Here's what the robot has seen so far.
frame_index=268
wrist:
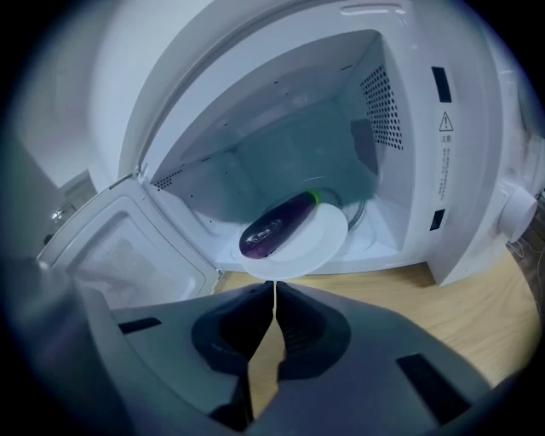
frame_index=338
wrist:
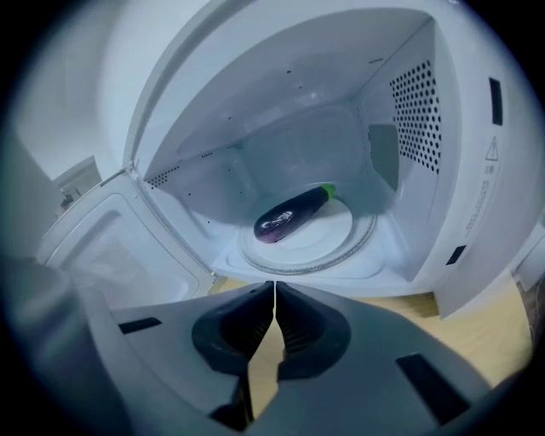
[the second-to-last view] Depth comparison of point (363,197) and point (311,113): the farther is point (311,113).
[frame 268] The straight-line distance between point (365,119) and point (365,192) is 11.6 cm.
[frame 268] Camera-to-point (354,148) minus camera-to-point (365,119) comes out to 9.3 cm.
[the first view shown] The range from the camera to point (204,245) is 21.9 cm.
